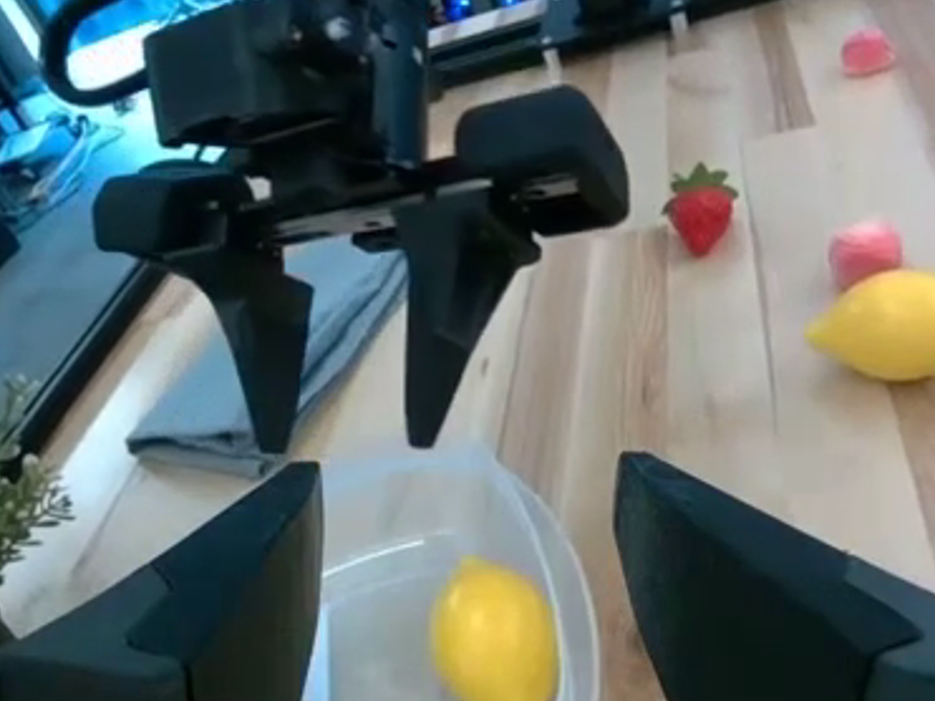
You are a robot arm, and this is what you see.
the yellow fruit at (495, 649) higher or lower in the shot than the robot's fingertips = Lower.
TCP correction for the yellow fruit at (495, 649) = Right 2.4 cm / down 12.5 cm.
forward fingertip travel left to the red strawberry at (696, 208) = 33.9 cm.
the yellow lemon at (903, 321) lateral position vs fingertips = Right 18.9 cm.
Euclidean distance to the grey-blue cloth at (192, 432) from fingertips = 36.4 cm.
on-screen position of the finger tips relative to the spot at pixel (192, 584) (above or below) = Above.
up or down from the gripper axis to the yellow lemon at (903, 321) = Down.
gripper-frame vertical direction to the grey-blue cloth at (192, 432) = Down.
